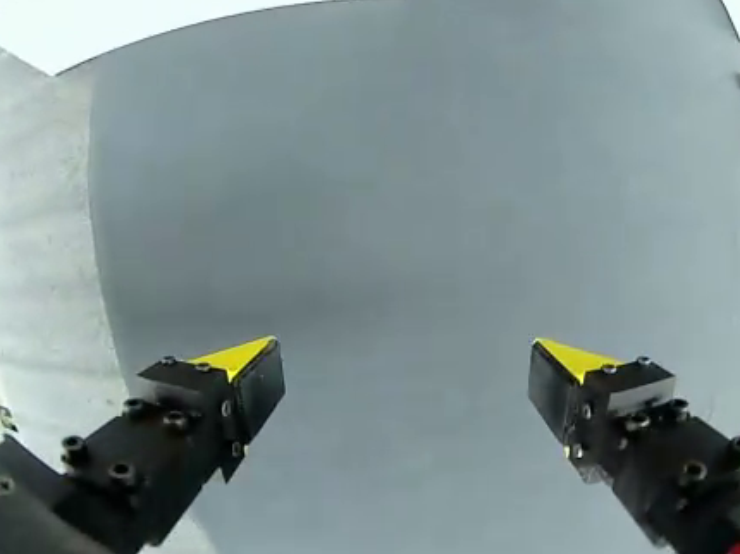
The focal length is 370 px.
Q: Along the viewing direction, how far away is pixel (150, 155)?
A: The z-distance from the camera to pixel (150, 155) is 25.2cm.
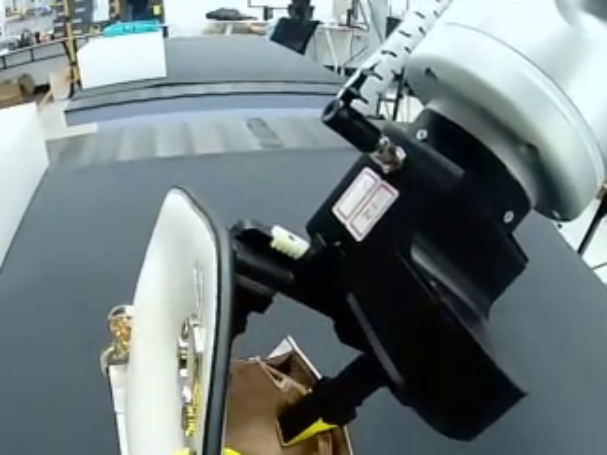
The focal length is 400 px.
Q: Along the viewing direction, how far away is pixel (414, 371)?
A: The z-distance from the camera to pixel (414, 371) is 12.5cm.
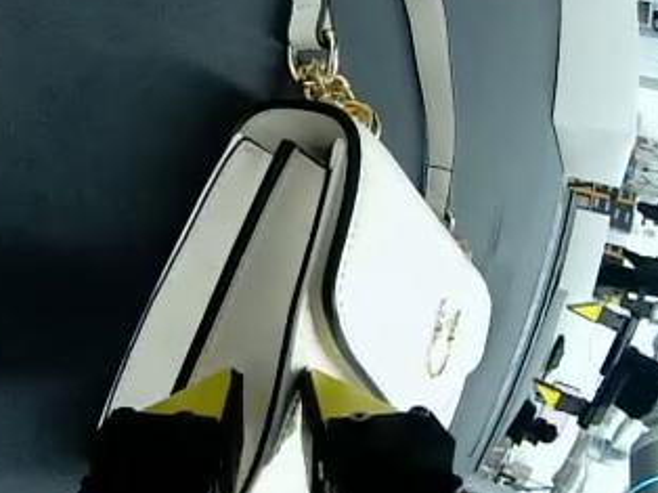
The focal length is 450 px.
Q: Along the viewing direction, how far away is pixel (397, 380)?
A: The z-distance from the camera to pixel (397, 380) is 15.5cm.
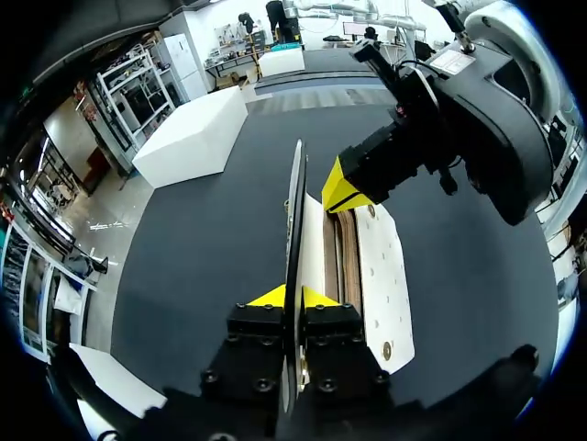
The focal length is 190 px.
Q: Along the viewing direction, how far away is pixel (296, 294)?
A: The z-distance from the camera to pixel (296, 294) is 10.2cm.
